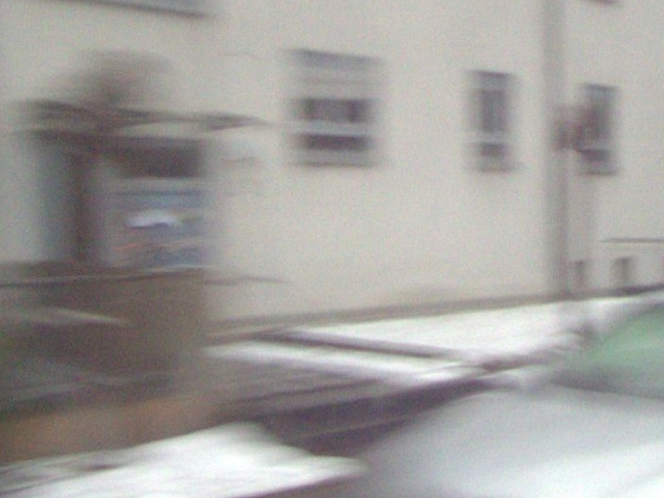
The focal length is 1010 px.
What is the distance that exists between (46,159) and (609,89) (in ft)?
29.4

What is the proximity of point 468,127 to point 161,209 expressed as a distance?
491 centimetres

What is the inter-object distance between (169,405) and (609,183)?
11095 mm

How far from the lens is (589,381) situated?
4532 mm

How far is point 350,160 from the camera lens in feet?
43.6

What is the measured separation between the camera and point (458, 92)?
47.3 feet

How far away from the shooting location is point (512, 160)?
15.2 m

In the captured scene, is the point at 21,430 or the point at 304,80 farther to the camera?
the point at 304,80

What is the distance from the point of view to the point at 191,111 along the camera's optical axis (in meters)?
12.0

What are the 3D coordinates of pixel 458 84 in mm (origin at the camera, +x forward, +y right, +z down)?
(14420, 1835, -2273)

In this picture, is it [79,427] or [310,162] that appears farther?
[310,162]

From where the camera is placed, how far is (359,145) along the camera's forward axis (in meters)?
13.6

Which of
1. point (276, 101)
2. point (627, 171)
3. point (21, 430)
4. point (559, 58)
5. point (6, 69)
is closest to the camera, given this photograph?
point (21, 430)

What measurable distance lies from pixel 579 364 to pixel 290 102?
11.5m

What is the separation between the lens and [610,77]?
1645 cm

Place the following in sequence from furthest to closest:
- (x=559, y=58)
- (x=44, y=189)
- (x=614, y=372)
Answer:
(x=559, y=58)
(x=44, y=189)
(x=614, y=372)

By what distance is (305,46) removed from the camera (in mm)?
12912

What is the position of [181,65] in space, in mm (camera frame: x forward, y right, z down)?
(11923, -1708, -2040)

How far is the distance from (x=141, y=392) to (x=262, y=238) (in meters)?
5.61

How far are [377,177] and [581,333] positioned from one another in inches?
347

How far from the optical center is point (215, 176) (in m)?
12.2

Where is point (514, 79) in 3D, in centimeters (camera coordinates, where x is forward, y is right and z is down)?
(1516, 278, -248)
